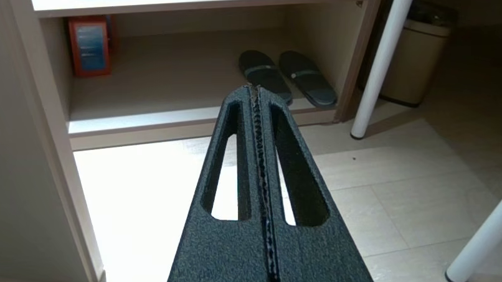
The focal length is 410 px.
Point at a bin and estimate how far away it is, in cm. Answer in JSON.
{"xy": [431, 19], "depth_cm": 121.1}
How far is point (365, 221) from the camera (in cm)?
100.3
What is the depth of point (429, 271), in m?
0.91
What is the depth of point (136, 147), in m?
1.15
